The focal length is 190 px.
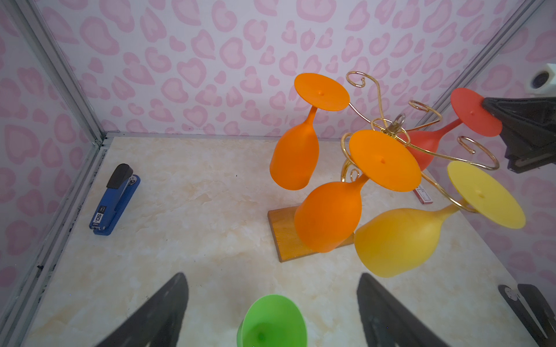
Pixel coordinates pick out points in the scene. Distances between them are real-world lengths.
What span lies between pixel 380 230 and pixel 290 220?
255mm

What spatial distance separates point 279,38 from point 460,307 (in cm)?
77.3

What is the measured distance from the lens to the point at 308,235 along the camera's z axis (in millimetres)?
291

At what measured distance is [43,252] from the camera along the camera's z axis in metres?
0.404

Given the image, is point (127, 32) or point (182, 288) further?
point (127, 32)

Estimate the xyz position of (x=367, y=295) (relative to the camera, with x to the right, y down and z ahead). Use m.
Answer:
(0.042, 0.051, 0.086)

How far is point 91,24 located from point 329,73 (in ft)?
1.982

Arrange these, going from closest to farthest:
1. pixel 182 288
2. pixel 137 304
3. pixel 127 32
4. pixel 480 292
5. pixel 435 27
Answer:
pixel 182 288, pixel 137 304, pixel 127 32, pixel 480 292, pixel 435 27

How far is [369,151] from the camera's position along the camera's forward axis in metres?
0.199

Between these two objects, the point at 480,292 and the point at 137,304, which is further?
the point at 480,292

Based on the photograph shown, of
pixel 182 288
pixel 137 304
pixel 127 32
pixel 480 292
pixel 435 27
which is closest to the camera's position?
pixel 182 288

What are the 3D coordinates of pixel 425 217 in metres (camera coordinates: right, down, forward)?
(0.194, 0.052, 0.245)

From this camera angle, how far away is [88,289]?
0.364 meters

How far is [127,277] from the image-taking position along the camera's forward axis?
1.263ft

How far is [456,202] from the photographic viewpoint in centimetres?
19.6

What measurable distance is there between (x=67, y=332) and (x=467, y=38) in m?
1.168

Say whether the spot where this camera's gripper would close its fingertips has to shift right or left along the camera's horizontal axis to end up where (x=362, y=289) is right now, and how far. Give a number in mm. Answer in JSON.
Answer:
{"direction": "right", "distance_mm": 42}

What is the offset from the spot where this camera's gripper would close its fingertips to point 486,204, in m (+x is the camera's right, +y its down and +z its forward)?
(0.217, -0.021, 0.101)

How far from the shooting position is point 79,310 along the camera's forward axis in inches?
13.54

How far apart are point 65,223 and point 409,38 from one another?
985mm

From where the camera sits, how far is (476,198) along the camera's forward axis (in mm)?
198

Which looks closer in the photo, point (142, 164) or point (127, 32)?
point (127, 32)

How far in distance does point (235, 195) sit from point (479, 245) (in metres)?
0.753

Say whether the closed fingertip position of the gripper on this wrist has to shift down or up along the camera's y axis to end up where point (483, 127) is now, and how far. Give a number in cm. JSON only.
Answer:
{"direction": "up", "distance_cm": 10.7}

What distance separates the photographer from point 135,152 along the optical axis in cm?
56.7

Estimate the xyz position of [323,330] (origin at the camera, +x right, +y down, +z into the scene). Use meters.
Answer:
(0.103, 0.297, 0.391)

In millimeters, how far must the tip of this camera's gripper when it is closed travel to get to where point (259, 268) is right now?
377
